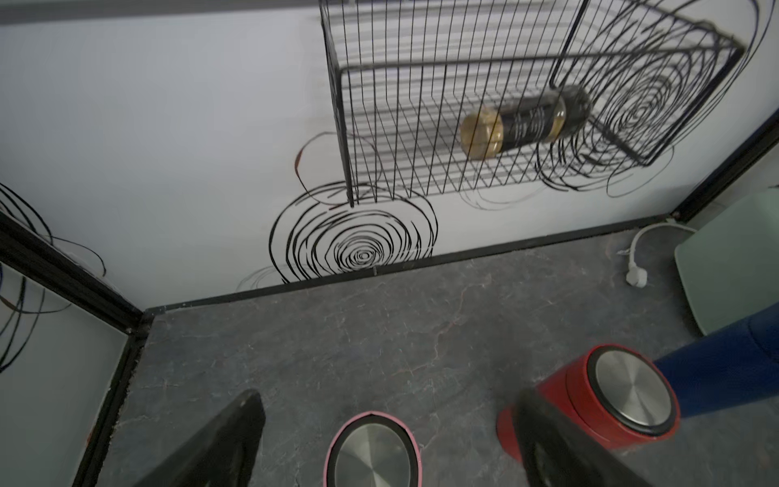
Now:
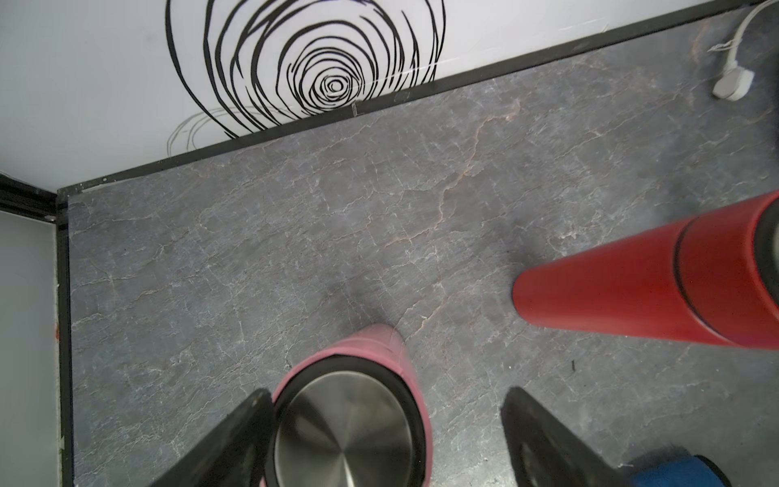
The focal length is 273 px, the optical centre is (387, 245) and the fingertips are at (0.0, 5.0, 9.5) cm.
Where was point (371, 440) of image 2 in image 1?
[388, 463]
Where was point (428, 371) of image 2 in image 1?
out of view
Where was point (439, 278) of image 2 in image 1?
[435, 408]
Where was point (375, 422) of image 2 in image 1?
[390, 452]
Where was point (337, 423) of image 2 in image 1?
[368, 457]
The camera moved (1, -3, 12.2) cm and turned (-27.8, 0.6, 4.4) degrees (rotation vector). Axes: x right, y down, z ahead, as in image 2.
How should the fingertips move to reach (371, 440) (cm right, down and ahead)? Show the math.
In image 1: (388, 463)
Lens distortion: small
With the camera's turn undone = (388, 463) rotated by (27.8, -0.6, -4.4) degrees = (394, 297)
Disparity in y = 297 - 440 = -143 px
Pixels from centre = 297 - 245 = 52 px
Depth = (focal length * move down - pixels from centre * move ahead) / disparity = (273 * (-3) - 52 * 12.2) / (-143) = (-819 - 634.4) / (-143) = -1453.4 / (-143) = 10.2 cm
Right of the camera ≈ -0.6 cm
Down from the camera ≈ 6.9 cm
Offset = (right, down, depth) - fingertips = (-0.6, 6.9, 10.2) - (0.0, 5.0, 9.5) = (-0.6, 1.9, 0.7) cm
Between the fingers? maybe
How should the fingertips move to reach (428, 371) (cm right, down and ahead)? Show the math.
In image 1: out of view, so can't triangulate
Depth by eye ≈ 30.6 cm
Right of the camera ≈ 4.6 cm
Down from the camera ≈ 13.2 cm
Offset = (right, down, depth) - fingertips = (4.6, 13.2, 30.6) - (0.0, 5.0, 9.5) = (4.6, 8.2, 21.1) cm
Between the fingers? no
